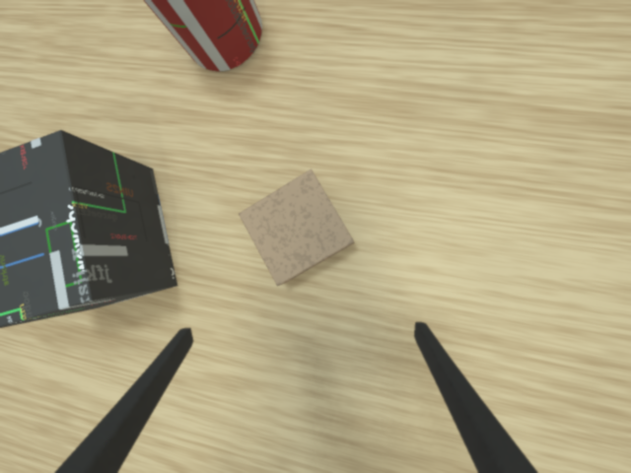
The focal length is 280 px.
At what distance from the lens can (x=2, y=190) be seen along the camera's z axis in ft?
0.607

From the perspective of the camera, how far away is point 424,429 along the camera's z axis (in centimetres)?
21.7

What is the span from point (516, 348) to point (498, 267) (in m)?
0.061

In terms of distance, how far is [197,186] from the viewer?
0.257 m

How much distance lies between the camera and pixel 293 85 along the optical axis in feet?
0.822

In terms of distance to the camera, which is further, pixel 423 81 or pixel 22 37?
pixel 22 37

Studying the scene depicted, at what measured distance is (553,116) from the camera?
0.715 feet

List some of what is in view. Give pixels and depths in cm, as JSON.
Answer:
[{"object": "box", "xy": [77, 230], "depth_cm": 17.5}]

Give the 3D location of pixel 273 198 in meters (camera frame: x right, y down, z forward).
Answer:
(-0.033, -0.030, 0.221)

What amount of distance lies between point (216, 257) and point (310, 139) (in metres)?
0.132

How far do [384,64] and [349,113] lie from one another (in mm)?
50

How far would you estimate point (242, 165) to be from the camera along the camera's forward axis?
25.3cm

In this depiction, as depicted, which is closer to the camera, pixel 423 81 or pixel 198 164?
pixel 423 81

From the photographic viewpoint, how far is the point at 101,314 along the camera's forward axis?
0.263m

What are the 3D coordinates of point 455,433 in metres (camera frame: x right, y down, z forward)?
(0.105, 0.148, 0.213)

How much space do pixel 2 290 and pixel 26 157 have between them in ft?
0.284

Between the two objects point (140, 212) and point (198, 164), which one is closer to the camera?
point (140, 212)

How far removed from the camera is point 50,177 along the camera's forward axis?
18.0cm
